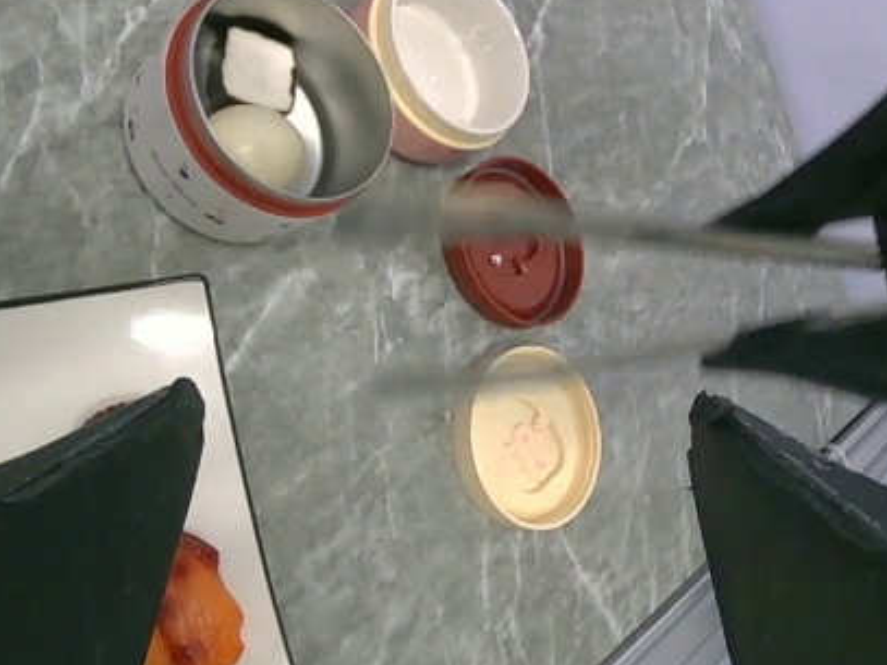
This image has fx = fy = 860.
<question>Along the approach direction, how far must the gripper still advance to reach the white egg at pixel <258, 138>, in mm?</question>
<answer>~240 mm</answer>
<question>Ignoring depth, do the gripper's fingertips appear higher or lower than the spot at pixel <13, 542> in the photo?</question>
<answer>higher</answer>
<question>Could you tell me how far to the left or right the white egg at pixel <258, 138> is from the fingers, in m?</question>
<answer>0.102 m left</answer>
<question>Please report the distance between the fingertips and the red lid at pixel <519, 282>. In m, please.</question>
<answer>~0.429 m</answer>
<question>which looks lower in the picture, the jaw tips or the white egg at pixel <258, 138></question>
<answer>the jaw tips</answer>
